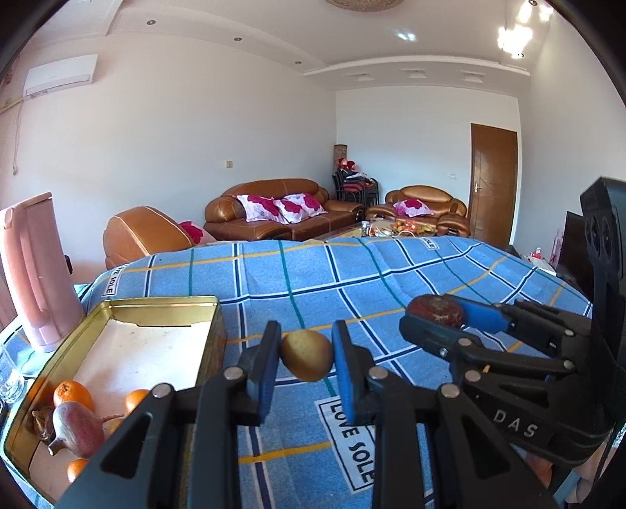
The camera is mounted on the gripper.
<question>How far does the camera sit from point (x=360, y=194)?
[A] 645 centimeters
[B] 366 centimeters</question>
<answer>B</answer>
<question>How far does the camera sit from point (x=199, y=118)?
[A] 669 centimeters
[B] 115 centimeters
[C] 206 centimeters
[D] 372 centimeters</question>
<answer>C</answer>
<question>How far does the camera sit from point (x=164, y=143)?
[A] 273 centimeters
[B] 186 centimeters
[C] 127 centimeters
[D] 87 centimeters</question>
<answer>B</answer>
